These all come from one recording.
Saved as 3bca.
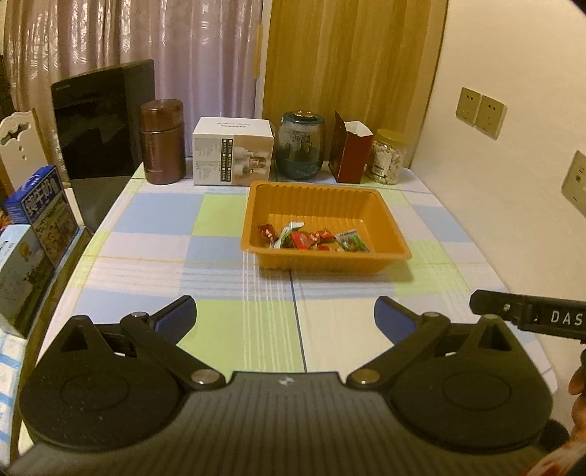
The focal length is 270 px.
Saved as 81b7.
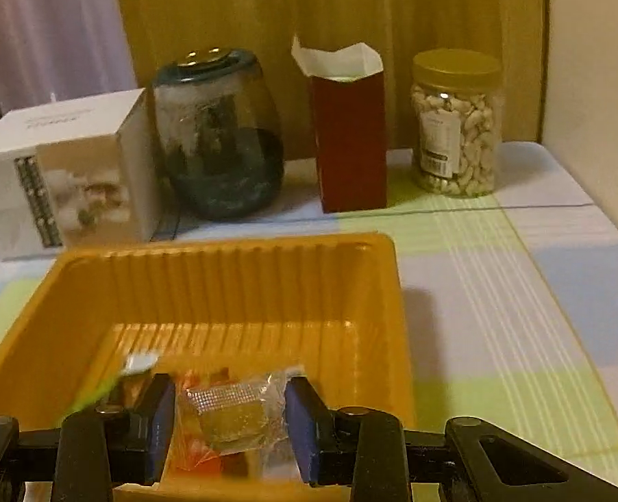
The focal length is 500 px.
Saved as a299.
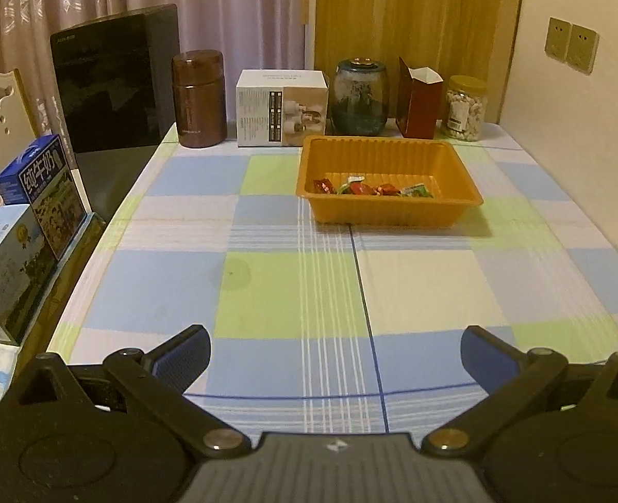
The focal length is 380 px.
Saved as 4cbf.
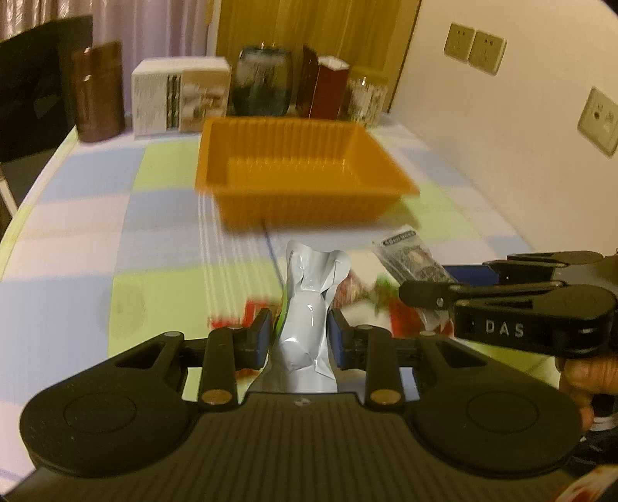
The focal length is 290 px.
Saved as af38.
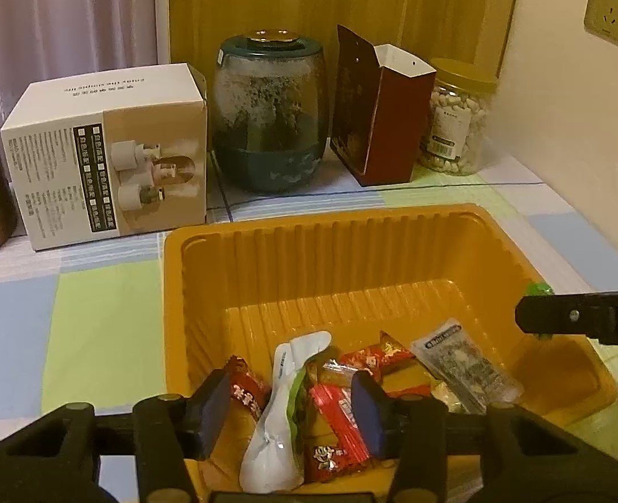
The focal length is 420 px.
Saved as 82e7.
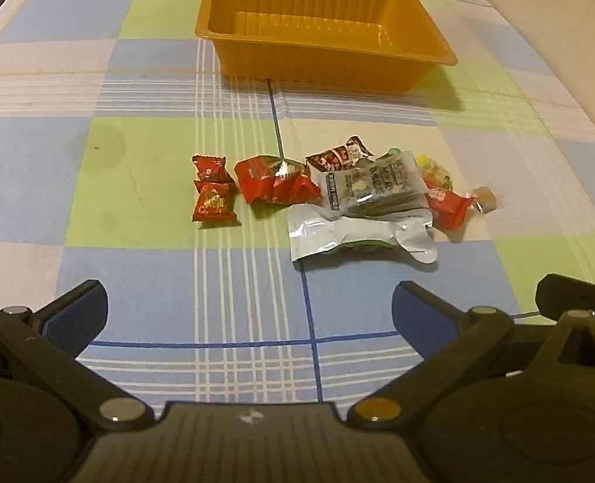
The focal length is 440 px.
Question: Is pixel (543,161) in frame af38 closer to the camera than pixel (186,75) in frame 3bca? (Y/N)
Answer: Y.

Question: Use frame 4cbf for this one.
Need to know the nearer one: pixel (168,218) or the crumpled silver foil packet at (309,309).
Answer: crumpled silver foil packet at (309,309)

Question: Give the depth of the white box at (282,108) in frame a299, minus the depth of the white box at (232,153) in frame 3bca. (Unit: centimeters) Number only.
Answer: 13.4

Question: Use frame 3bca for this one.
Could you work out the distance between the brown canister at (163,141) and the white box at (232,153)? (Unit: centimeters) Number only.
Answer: 16.5

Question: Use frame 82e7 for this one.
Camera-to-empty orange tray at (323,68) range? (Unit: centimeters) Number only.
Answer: 41.9

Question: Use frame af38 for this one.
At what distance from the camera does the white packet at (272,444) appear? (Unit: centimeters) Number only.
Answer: 21.6

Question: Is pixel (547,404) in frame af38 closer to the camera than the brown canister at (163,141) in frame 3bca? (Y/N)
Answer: Y.

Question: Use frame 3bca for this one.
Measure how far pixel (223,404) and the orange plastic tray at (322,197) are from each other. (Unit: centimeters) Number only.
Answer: 52.4

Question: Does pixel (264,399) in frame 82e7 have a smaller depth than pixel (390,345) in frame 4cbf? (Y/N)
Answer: N.

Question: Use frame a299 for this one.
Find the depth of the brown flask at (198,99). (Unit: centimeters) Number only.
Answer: 70.5

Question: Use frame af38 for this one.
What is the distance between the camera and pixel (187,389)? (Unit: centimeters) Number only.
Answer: 19.7

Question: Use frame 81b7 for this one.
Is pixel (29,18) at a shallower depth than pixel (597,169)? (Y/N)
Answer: N.

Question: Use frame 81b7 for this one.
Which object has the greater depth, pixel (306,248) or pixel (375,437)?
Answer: pixel (306,248)

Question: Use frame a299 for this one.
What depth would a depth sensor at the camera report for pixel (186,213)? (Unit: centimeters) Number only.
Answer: 59.1

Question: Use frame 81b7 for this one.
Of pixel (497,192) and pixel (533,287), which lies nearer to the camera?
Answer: pixel (533,287)

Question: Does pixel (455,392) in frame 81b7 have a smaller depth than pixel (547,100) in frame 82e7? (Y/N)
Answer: Y.

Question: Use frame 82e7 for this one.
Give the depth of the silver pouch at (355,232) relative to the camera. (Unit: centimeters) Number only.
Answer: 31.7

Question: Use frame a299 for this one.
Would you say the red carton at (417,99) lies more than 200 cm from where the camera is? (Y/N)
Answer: N.

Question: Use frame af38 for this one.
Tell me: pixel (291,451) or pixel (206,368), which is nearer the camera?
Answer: pixel (291,451)

